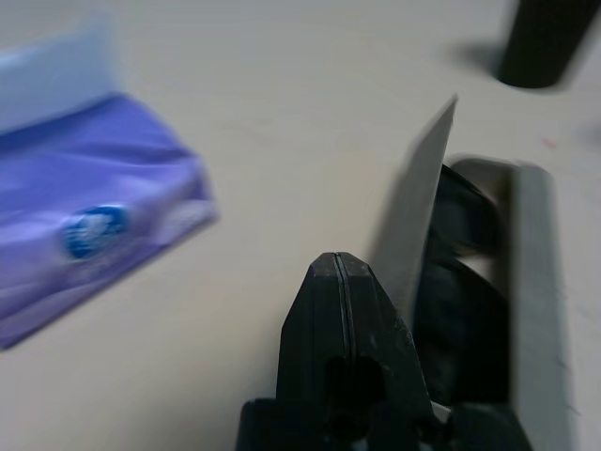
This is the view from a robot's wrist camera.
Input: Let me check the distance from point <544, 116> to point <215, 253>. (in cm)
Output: Best guess: 26.8 centimeters.
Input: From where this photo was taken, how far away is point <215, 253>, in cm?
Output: Depth: 19.8 centimeters.
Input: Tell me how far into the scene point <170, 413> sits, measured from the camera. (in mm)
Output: It's about 141 millimeters away.
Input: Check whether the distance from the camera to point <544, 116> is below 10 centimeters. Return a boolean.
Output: false
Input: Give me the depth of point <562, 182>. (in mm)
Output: It's about 228 millimeters away.
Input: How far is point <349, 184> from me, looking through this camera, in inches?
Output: Estimated at 9.2 inches.
